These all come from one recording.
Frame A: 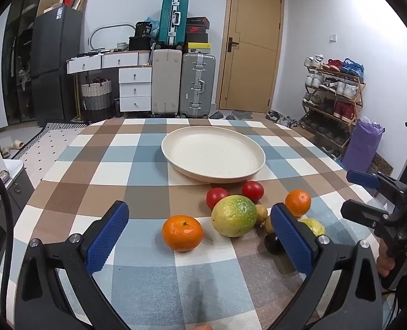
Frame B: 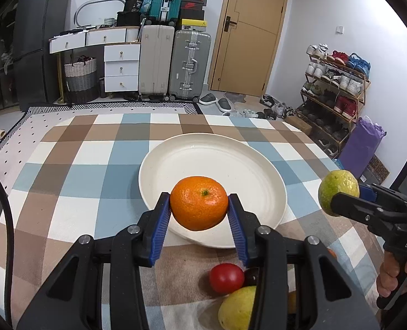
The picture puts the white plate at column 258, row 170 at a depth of 0.3 m.
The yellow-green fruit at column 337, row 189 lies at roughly 0.1 m from the camera.
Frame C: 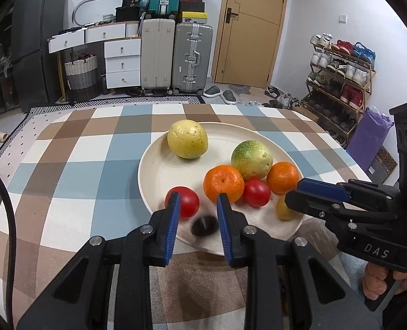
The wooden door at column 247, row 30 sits 1.6 m from the camera.
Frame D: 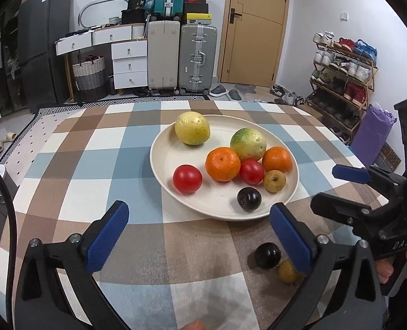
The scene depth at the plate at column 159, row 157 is 0.2 m.
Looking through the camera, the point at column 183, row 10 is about 1.1 m away.
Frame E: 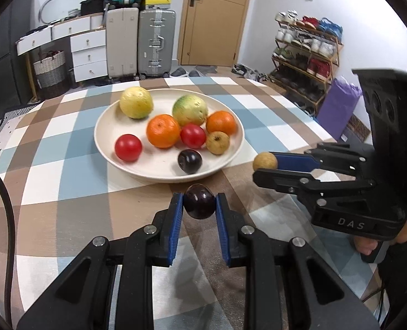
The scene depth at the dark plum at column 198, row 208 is 0.1 m.
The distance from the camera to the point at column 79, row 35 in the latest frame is 0.8 m.
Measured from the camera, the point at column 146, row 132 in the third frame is 0.3 m away.
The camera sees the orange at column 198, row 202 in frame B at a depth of 0.1 m.
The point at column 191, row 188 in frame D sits 0.2 m from the camera.
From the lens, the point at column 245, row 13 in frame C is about 1.4 m away.
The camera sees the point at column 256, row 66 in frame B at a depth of 2.0 m.
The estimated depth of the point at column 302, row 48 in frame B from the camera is 1.4 m.
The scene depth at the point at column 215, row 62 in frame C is 1.9 m.
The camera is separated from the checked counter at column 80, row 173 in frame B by 0.2 m.
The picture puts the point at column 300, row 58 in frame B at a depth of 1.5 m.
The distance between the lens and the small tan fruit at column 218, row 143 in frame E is 0.2 m.
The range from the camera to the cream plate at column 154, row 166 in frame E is 0.2 m.
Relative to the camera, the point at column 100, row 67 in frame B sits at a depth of 1.3 m.
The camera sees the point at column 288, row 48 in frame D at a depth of 1.7 m.
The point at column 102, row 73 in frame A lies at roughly 1.6 m from the camera.
